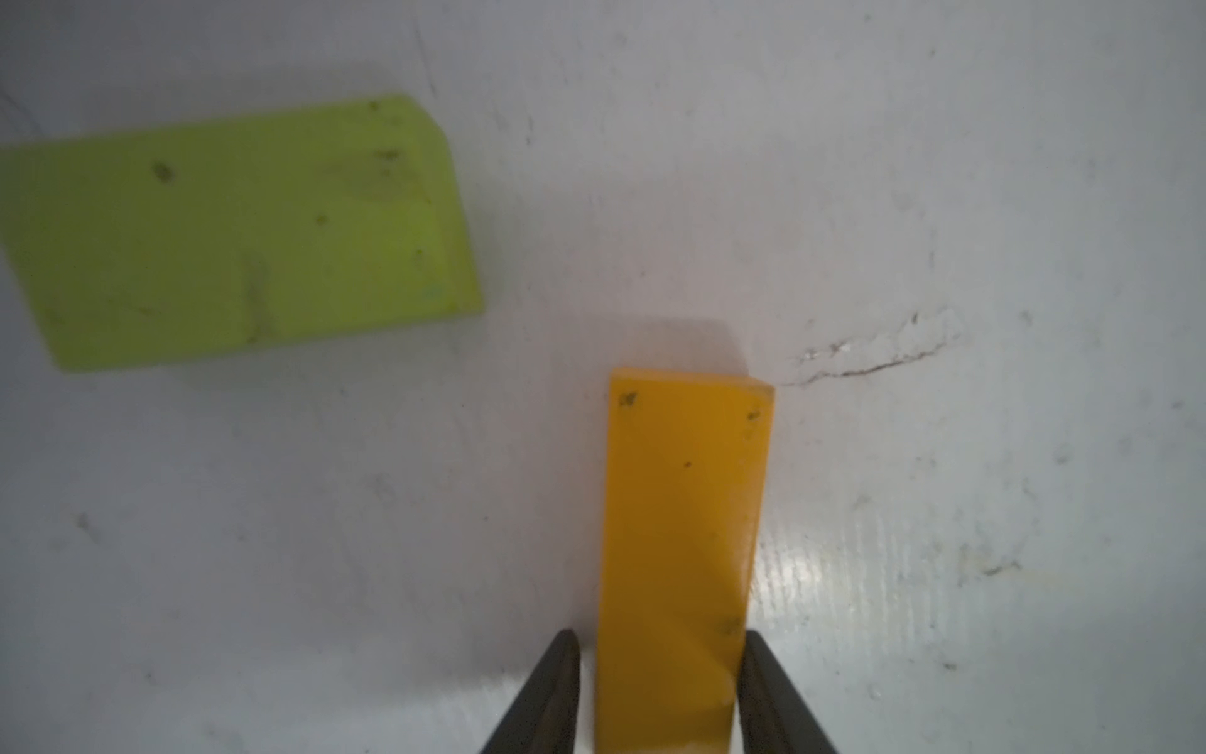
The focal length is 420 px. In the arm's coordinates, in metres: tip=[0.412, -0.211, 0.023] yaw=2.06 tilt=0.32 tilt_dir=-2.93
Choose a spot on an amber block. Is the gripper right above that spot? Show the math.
Amber block: pixel (679, 521)
Where the gripper would land: (636, 638)
Gap right in the image ~ 0.006 m
Gap up in the image ~ 0.034 m
Image right, in the arm's axes = (cos(yaw), sin(yaw)) = (cos(2.06), sin(2.06)) = (-0.470, 0.883)
Image up, in the arm's axes = (-sin(yaw), cos(yaw)) = (-0.883, -0.470)
Move = gap right * image right + gap up * image up = 0.006 * (-0.470, 0.883) + 0.034 * (-0.883, -0.470) = (-0.033, -0.011) m
New position = tip + move = (0.412, -0.211) + (-0.033, -0.011) = (0.379, -0.222) m
Length of the move = sqrt((-0.033)**2 + (-0.011)**2) = 0.035 m
Lined up (within 0.02 m)? 0.035 >= 0.02, so no
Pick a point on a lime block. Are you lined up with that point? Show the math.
Lime block: pixel (242, 228)
Where the gripper would land: (636, 638)
Gap right in the image ~ -0.059 m
Gap up in the image ~ 0.079 m
Image right, in the arm's axes = (cos(yaw), sin(yaw)) = (cos(2.06), sin(2.06)) = (-0.470, 0.883)
Image up, in the arm's axes = (-sin(yaw), cos(yaw)) = (-0.883, -0.470)
Move = gap right * image right + gap up * image up = -0.059 * (-0.470, 0.883) + 0.079 * (-0.883, -0.470) = (-0.042, -0.089) m
New position = tip + move = (0.412, -0.211) + (-0.042, -0.089) = (0.370, -0.300) m
Length of the move = sqrt((-0.042)**2 + (-0.089)**2) = 0.098 m
Lined up (within 0.02 m)? 0.098 >= 0.02, so no
